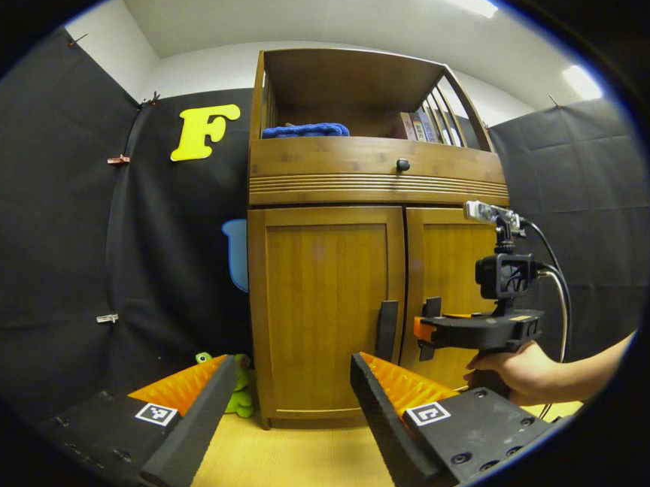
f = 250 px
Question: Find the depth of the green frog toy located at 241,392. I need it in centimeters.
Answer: 49.8 centimeters

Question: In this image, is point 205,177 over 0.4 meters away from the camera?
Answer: yep

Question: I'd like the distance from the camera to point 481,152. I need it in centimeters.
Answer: 43.1 centimeters

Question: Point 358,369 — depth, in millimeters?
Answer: 127 millimeters

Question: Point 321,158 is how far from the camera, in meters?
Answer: 0.421 meters

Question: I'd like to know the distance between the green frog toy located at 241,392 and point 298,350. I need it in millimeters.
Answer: 293 millimeters

